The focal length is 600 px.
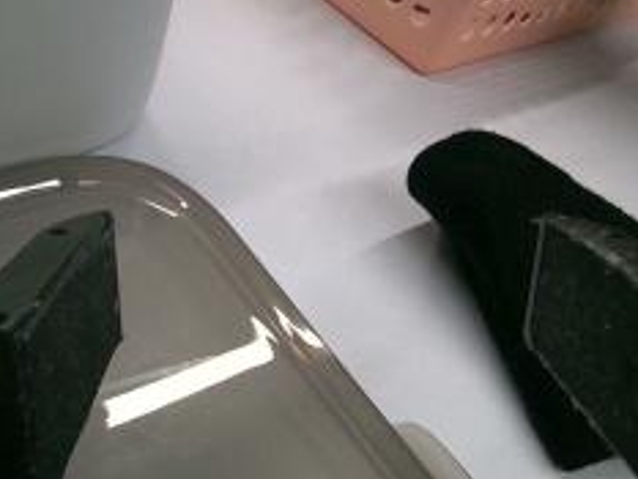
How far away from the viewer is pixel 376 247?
176mm

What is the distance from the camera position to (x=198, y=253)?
150 mm

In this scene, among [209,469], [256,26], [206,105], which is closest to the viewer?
[209,469]

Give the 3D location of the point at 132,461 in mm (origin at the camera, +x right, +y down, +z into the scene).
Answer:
(-36, 43, 112)

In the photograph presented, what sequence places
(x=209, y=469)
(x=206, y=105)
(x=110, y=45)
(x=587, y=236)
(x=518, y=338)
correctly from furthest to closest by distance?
(x=206, y=105) → (x=518, y=338) → (x=110, y=45) → (x=209, y=469) → (x=587, y=236)

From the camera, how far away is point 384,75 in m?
0.243

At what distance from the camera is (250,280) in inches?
5.91

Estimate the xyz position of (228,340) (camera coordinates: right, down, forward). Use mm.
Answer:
(-21, 23, 136)

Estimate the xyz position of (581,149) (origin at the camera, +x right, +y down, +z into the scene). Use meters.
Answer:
(0.106, -0.037, 0.253)

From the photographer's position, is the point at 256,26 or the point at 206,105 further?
the point at 256,26

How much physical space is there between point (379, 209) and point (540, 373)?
0.066 m

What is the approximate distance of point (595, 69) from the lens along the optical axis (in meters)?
0.309

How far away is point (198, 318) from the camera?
13.7 centimetres

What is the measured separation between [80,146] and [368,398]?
9.9 centimetres

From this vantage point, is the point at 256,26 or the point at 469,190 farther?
the point at 256,26

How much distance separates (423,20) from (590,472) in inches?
6.84

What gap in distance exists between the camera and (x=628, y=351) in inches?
3.19

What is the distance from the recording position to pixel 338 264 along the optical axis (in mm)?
167

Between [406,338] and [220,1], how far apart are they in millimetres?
164

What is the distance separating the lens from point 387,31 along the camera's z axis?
0.830ft

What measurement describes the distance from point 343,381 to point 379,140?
0.101m

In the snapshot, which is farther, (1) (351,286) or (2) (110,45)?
(1) (351,286)

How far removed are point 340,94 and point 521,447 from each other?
0.136 metres
